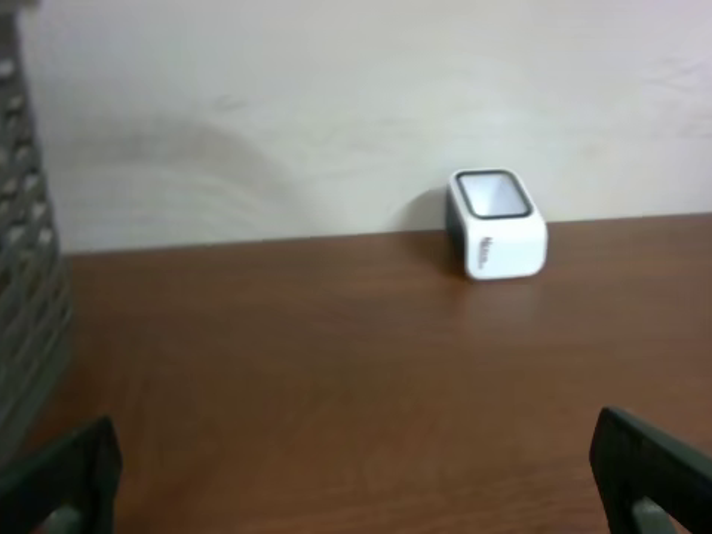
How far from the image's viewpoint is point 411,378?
0.40m

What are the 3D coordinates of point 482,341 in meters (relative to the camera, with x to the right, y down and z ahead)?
(0.118, 0.070, 0.446)

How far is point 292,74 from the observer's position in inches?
21.57

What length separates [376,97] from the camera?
56.9 centimetres

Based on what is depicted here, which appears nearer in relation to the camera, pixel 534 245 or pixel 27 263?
pixel 27 263

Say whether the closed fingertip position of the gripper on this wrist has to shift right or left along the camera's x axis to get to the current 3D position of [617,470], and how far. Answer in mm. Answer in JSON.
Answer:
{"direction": "right", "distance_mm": 48}

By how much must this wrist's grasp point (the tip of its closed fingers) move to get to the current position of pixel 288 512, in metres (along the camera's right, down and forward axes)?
(-0.042, 0.120, 0.206)

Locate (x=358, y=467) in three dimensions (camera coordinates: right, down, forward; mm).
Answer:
(1, 138, 329)

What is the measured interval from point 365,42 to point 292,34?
0.264 feet

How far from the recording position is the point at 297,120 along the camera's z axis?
57.3 cm

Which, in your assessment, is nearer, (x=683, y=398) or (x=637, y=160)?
(x=683, y=398)

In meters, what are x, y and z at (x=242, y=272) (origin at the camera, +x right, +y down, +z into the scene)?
(-0.133, 0.006, 0.567)

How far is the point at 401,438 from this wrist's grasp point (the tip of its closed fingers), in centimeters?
27.2

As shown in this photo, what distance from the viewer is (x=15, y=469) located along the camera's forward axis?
0.07 m

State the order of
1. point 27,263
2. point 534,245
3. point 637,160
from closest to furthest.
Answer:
point 27,263 → point 534,245 → point 637,160

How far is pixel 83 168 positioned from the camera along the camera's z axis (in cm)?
57.3

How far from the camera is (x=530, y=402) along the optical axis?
37.8 cm

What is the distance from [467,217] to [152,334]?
0.35m

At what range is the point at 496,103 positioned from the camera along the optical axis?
1.923 ft

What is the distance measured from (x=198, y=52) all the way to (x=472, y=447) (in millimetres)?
482

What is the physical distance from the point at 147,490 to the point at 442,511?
7.59 inches

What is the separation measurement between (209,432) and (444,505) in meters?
0.18

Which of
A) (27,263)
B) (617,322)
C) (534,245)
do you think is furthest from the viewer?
(534,245)

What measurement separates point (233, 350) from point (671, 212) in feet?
2.08

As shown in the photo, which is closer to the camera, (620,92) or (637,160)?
(620,92)

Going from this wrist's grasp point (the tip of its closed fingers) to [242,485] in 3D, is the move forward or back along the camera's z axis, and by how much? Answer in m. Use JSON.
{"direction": "forward", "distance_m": 0.222}

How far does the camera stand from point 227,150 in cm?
58.1
